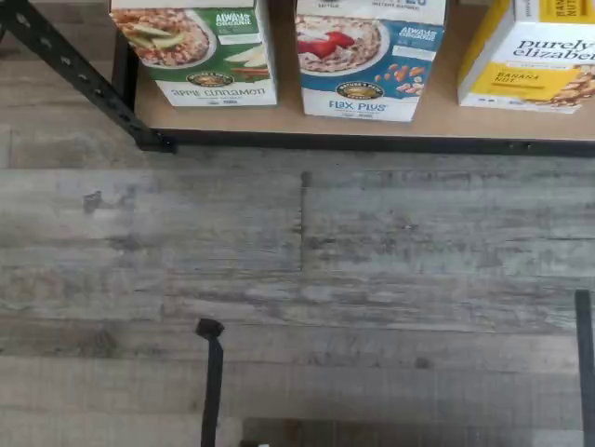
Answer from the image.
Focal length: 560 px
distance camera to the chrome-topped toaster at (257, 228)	chrome-topped toaster not visible
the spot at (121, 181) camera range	29.6 inches
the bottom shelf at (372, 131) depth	26.1 inches
